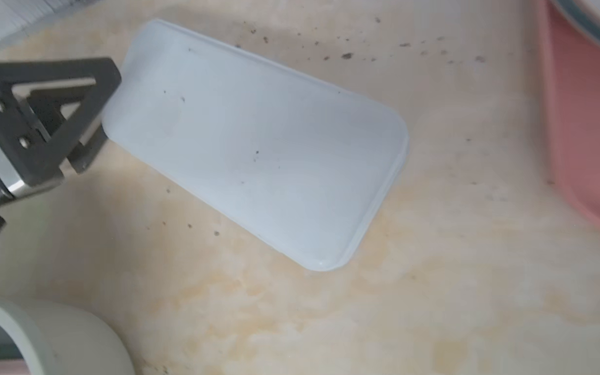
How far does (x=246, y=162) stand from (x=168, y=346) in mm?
136

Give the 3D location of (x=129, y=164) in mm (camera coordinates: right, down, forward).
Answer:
(-141, -17, 250)

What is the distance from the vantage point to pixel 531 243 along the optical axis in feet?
0.60

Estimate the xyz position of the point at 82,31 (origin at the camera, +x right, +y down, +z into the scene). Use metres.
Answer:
(-0.209, -0.141, 0.286)

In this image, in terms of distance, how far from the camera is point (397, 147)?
19.9 cm

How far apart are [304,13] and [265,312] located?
0.18 metres

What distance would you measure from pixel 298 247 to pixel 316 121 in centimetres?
7.3

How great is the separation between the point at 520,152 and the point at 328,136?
9.3cm

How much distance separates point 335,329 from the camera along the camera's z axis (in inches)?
7.85

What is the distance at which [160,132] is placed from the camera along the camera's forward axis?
8.79 inches

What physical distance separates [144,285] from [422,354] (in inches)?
7.37

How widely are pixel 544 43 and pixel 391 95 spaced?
0.07m

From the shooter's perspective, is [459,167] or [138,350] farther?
[138,350]

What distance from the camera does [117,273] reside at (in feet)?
0.79

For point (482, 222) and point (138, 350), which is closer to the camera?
point (482, 222)

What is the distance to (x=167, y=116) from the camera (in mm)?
225

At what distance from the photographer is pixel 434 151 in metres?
0.20

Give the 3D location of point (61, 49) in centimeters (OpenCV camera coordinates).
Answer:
(-23.7, -12.9, 29.2)

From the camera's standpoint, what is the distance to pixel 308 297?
8.06 inches

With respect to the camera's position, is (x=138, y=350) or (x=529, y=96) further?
(x=138, y=350)

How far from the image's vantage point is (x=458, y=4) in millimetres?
203
